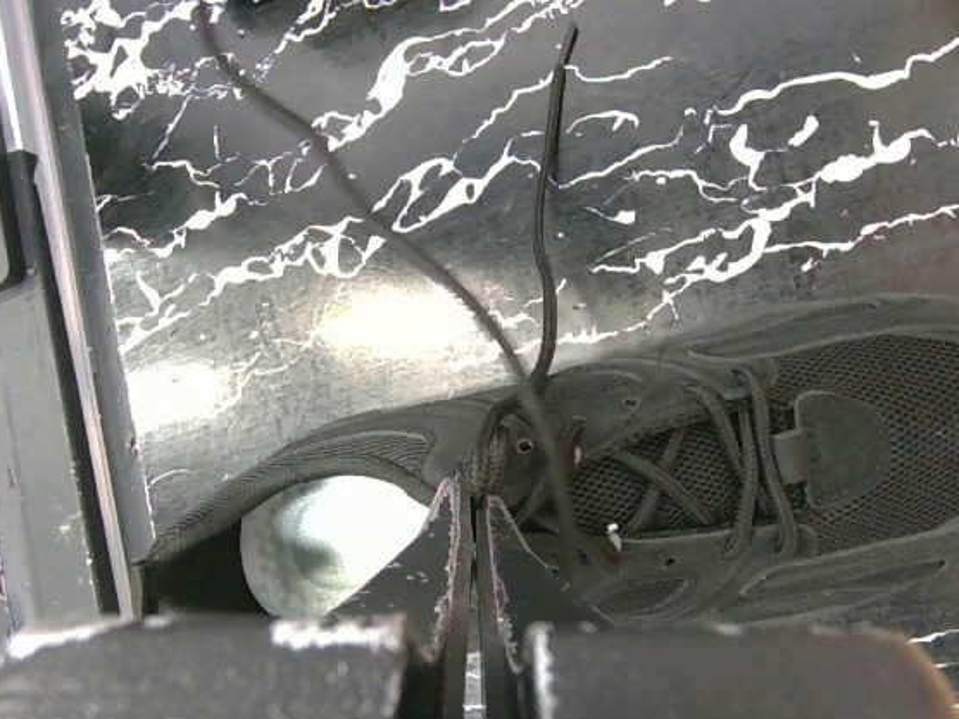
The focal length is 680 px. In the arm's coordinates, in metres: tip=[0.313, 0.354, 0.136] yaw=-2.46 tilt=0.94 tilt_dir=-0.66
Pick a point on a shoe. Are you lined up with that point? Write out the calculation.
Shoe: pixel (796, 461)
Where the gripper would land if it went straight down: (573, 480)
Offset right in the picture ≈ 0.071 m
Offset up in the picture ≈ 0.010 m
Picture right, in the arm's axes = (cos(yaw), sin(yaw)) = (cos(-2.46), sin(-2.46)) = (-0.777, -0.630)
Picture up, in the arm's axes = (-sin(yaw), cos(yaw)) = (0.630, -0.777)
Move = offset right * picture right + offset up * picture up = 0.071 * (-0.777, -0.630) + 0.010 * (0.630, -0.777) = (-0.049, -0.052) m
New position = tip + move = (0.313, 0.354) + (-0.049, -0.052) = (0.264, 0.302) m
Length of the move = sqrt((-0.049)^2 + (-0.052)^2) = 0.071 m
Lined up (within 0.02 m)? 0.071 >= 0.02, so no
